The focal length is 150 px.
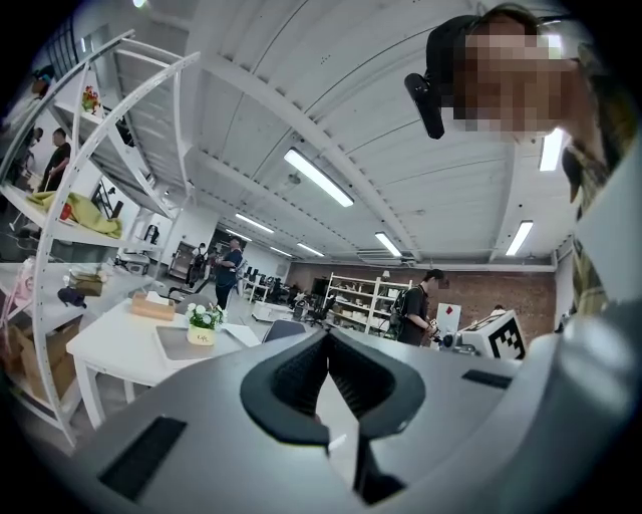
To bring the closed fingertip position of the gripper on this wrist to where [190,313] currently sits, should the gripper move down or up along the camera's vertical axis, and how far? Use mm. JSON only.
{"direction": "down", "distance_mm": 178}

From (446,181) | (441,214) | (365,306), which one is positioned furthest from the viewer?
(365,306)

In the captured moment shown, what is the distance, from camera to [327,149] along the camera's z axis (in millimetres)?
1605

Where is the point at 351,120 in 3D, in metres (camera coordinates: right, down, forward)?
(0.320, -1.492, 1.343)

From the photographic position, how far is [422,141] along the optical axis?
128.5 cm

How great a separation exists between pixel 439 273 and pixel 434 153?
4.828 feet

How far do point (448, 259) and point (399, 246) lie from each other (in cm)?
155.9

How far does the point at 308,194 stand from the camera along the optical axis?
2948 millimetres

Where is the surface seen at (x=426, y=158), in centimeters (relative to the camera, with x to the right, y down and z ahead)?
(128.6, -120.5, 146.9)

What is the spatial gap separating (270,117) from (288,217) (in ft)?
9.22

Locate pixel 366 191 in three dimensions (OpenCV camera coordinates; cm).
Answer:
(66.7, -97.6, 215.6)

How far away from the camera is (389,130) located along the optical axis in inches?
51.75

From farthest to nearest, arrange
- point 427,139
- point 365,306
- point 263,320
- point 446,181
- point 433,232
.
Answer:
1. point 365,306
2. point 263,320
3. point 433,232
4. point 446,181
5. point 427,139

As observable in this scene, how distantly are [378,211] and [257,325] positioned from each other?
3551 mm

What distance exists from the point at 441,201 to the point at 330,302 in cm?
422.6

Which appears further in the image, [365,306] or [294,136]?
[365,306]

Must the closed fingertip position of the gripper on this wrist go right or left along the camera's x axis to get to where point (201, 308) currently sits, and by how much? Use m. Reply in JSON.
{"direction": "left", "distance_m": 0.497}

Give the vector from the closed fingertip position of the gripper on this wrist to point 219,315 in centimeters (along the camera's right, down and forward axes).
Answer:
(-45.7, 20.9, 45.1)

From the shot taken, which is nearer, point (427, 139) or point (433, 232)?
point (427, 139)

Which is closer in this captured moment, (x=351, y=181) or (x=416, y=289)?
(x=416, y=289)

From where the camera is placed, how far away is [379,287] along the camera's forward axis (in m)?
4.47

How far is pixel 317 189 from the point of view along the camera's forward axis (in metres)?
2.73

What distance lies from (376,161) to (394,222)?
1383 mm

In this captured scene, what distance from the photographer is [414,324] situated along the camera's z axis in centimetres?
135.1

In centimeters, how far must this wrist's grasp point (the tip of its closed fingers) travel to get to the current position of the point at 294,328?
136.0

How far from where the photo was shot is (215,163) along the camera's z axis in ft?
7.71

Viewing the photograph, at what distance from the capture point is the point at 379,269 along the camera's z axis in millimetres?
4827
